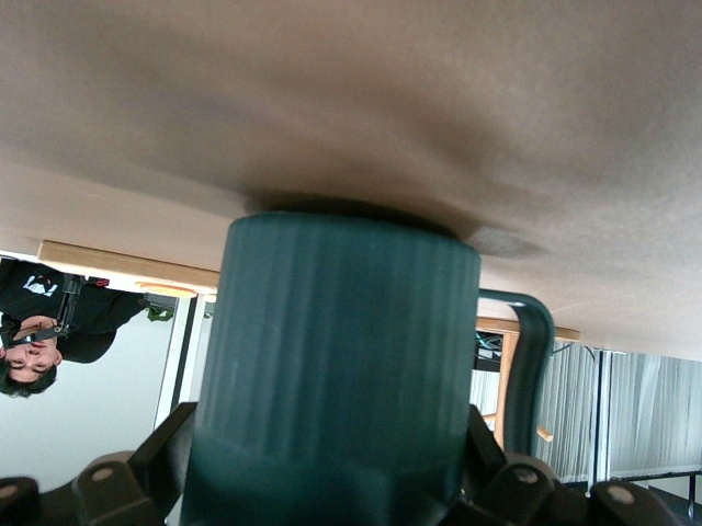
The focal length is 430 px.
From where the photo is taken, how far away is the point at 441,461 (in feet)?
0.340

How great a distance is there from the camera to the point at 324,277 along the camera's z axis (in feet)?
0.310

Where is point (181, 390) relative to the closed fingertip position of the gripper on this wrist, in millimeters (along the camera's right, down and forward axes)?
(-253, 125, 481)

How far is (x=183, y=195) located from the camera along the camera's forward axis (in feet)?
0.408

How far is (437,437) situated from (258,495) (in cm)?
4.3

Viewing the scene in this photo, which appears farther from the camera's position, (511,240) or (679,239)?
(511,240)

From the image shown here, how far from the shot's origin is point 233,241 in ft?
0.368

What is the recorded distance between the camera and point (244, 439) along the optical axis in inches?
3.79

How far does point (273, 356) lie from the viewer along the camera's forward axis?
0.096 metres

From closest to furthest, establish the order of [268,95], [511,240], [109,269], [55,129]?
1. [268,95]
2. [55,129]
3. [511,240]
4. [109,269]

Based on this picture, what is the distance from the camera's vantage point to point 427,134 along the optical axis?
0.065m

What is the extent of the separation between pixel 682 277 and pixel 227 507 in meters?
0.152

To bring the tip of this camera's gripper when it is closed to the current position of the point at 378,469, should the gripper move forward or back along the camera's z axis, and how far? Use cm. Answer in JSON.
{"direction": "back", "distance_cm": 7.0}

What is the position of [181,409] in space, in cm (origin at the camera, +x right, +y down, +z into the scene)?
(-5.8, 4.8, 14.2)

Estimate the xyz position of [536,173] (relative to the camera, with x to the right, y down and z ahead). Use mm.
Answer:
(31, -16, 73)

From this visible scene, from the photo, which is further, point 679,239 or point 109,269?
point 109,269

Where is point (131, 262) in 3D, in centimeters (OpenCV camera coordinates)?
(-18.6, -0.4, 35.3)

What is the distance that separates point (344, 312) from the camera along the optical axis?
94mm

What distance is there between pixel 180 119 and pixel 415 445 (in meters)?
0.084

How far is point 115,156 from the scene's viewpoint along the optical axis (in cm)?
9.6

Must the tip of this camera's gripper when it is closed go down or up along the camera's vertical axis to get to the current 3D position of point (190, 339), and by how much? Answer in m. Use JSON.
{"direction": "down", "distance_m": 0.049}

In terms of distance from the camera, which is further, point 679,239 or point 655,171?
point 679,239

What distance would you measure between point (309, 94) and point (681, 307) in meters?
0.221

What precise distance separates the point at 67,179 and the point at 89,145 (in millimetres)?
43

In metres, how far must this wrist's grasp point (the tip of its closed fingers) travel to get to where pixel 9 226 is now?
0.246

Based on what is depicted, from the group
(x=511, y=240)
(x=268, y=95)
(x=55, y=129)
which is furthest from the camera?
(x=511, y=240)

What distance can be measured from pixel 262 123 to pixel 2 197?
0.529 feet
